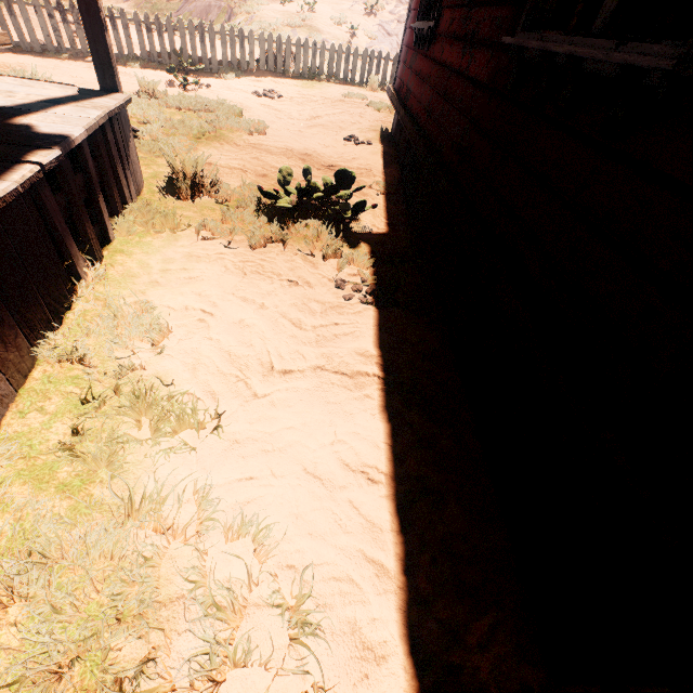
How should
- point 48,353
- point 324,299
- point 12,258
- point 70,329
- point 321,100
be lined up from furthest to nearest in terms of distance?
point 321,100
point 324,299
point 70,329
point 48,353
point 12,258

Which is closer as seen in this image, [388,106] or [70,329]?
[70,329]

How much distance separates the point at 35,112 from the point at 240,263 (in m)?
1.74

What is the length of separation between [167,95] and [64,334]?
6920 millimetres

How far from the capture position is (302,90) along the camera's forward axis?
9461 mm

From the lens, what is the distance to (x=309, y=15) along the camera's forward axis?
15656 mm

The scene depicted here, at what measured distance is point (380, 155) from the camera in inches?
233

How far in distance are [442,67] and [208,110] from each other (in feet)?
16.4

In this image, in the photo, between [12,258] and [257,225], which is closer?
[12,258]

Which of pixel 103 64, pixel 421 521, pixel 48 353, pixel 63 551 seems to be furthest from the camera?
pixel 103 64

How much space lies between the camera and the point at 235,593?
1366 mm

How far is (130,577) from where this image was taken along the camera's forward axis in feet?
4.61

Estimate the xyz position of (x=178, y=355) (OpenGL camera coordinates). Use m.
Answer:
(-1.11, -0.06, -2.28)

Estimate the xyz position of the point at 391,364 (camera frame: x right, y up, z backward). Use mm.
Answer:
(330, -131, -2543)

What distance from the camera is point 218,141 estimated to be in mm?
5551

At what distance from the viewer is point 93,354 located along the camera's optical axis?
82.4 inches

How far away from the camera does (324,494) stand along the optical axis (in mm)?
1784

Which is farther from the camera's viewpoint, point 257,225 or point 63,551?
point 257,225

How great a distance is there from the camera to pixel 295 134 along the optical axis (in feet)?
21.7

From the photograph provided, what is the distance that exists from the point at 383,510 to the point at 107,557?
48.1 inches

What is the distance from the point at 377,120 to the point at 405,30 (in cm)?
163

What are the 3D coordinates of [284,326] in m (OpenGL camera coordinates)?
(-0.48, 0.15, -2.65)

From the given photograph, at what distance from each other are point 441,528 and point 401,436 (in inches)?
20.6
